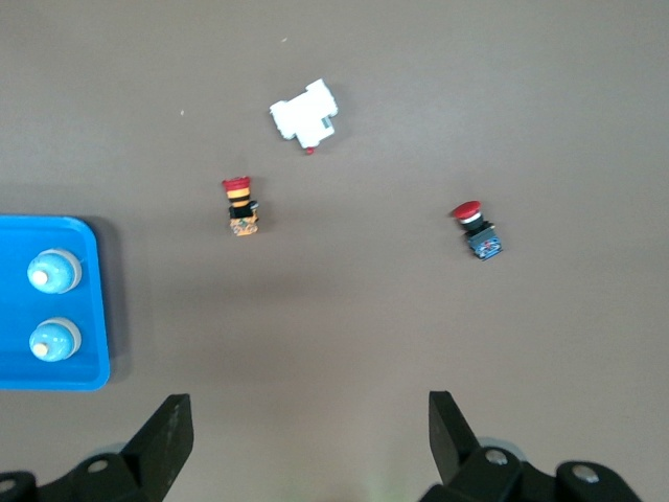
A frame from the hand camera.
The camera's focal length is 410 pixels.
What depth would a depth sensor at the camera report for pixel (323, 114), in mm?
Approximately 511 mm
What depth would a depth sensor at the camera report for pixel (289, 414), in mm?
Approximately 643 mm
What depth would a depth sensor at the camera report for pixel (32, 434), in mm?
Approximately 658 mm
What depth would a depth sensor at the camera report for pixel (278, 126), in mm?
Approximately 515 mm
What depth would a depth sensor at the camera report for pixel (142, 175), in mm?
Approximately 564 mm
